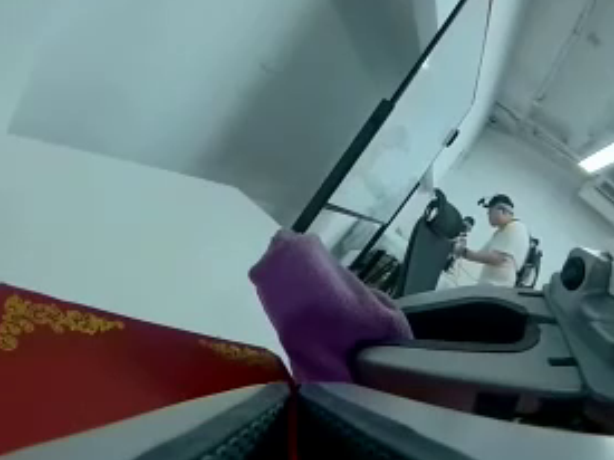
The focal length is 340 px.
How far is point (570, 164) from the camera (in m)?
3.523
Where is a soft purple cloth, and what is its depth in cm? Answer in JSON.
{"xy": [320, 313], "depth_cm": 15.1}
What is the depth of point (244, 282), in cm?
40.5
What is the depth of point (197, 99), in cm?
75.2
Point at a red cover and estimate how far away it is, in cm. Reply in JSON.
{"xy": [43, 367], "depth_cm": 10.5}
